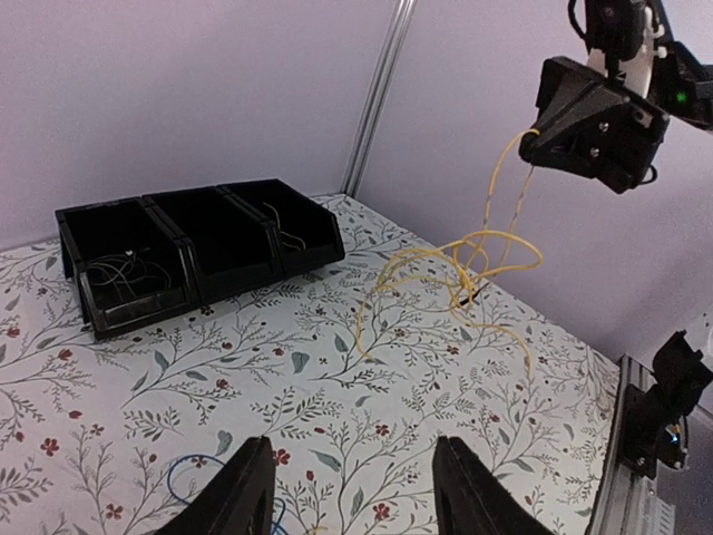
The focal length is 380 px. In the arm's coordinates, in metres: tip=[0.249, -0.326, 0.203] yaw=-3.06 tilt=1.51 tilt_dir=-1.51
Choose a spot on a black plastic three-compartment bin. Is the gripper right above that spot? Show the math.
Black plastic three-compartment bin: at (212, 279)
Going straight down, the gripper lands: below the image
Gap right in the image ≈ -0.114 m
Gap up in the image ≈ 0.282 m
Image right, in the arm's axes = (cos(yaw), sin(yaw)) = (cos(-3.06), sin(-3.06)) = (-0.997, -0.082)
Image up, in the arm's axes = (-sin(yaw), cos(yaw)) = (0.082, -0.997)
Move = gap right × image right + gap up × image up = -0.114 × (-0.997, -0.082) + 0.282 × (0.082, -0.997) = (0.137, -0.272) m
Target = tip + move = (0.249, -0.326) + (0.137, -0.272) = (0.386, -0.598) m
Length of the move = √(0.137² + (-0.272)²) = 0.305 m
Lined up (within 0.02 m)? 0.305 ≥ 0.02, so no
